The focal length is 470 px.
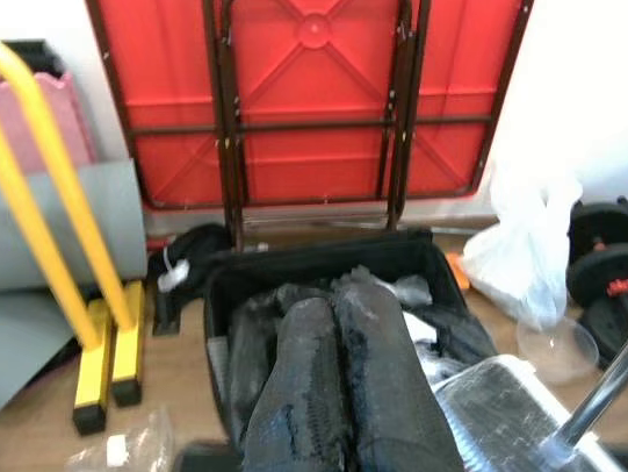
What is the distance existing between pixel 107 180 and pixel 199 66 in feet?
1.000

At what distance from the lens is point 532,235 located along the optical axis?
44.30 inches

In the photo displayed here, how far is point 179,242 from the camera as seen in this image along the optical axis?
1.250 m

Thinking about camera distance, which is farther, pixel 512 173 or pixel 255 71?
pixel 512 173

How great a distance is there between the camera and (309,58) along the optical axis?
3.168 feet

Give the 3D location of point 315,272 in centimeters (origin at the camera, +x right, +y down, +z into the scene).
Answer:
(0.3, 7.4, 96.4)

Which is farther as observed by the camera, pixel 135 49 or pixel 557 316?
pixel 557 316

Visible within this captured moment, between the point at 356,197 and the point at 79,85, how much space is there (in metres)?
0.687

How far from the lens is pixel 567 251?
3.598ft

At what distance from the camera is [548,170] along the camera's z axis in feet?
4.275

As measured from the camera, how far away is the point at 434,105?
41.91 inches

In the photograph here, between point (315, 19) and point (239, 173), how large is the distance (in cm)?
38.4

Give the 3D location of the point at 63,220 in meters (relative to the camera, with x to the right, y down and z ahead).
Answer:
(-0.487, -0.031, 0.906)

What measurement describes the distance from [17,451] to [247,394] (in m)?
0.541

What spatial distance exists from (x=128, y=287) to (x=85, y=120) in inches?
16.42

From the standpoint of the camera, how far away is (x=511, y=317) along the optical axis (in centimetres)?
117.8

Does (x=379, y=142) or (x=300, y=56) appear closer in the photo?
(x=300, y=56)

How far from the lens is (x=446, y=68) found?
3.315 ft

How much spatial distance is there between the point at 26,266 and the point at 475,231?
113.3 cm

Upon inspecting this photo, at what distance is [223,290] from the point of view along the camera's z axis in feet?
2.994

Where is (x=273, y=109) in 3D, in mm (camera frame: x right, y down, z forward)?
(-89, -277, 1031)
